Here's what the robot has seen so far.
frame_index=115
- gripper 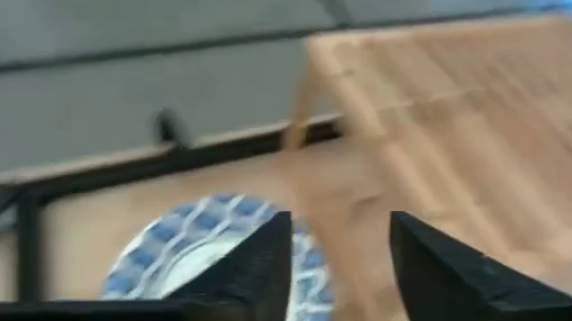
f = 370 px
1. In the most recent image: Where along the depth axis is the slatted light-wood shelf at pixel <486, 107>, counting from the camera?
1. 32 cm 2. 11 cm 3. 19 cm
1.
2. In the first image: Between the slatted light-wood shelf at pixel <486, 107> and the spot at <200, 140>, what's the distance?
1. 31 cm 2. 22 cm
1.
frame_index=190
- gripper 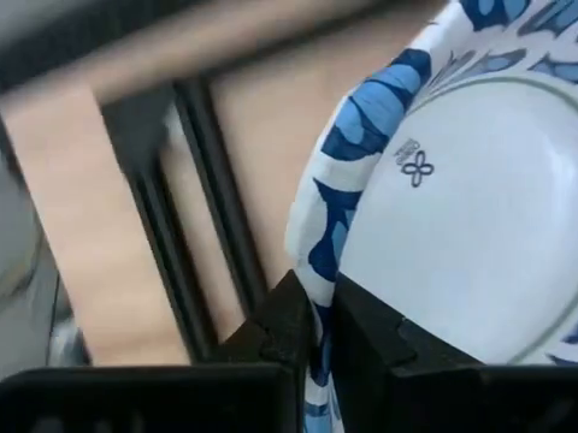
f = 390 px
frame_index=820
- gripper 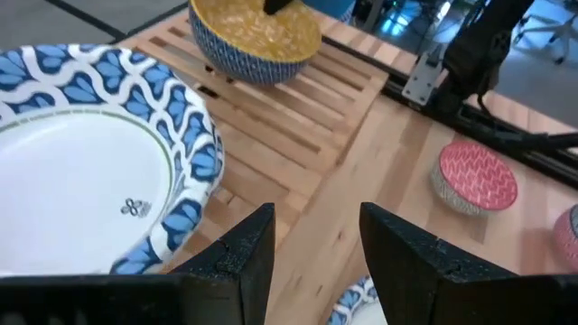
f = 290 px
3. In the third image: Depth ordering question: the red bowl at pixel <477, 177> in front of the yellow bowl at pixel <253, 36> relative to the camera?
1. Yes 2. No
2.
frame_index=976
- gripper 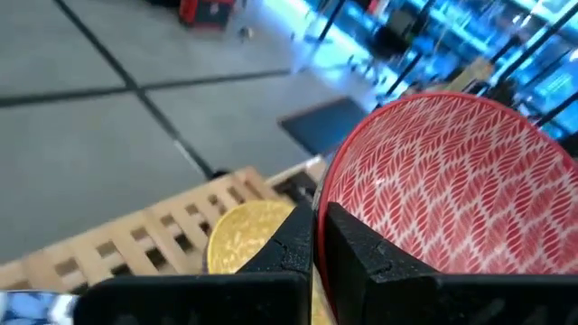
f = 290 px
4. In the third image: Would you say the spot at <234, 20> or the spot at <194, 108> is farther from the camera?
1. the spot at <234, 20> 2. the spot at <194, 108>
1.
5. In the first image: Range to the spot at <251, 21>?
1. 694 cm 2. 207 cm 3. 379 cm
2.
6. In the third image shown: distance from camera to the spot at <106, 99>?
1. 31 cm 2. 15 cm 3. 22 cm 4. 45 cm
3.
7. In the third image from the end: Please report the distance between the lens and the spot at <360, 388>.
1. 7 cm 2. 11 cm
1.
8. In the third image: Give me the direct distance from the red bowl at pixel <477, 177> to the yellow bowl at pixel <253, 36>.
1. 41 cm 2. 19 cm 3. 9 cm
1.
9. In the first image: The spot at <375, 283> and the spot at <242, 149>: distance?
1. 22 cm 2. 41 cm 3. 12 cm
1.
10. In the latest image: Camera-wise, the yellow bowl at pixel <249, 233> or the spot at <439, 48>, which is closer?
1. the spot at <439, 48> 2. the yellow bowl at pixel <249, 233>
2.
